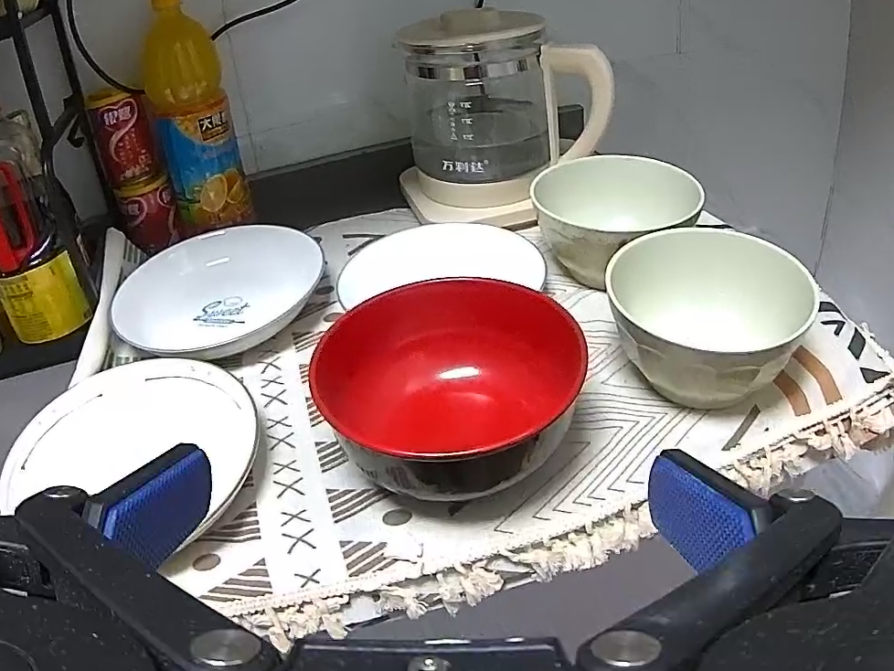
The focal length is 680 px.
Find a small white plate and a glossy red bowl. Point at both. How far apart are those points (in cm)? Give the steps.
Small white plate: pixel (441, 259), depth: about 63.7 cm
Glossy red bowl: pixel (447, 383), depth: about 47.6 cm
Offset across the image: about 9.4 cm
Depth offset = 63.7 - 47.6 = 16.1 cm
Straight-line distance = sqrt(offset across the image^2 + depth offset^2) = sqrt(9.4^2 + 16.1^2) = 18.6 cm
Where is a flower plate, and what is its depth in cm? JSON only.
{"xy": [115, 424], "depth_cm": 48.3}
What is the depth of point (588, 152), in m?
0.68
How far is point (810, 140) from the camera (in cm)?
104.4
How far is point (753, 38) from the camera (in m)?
0.91
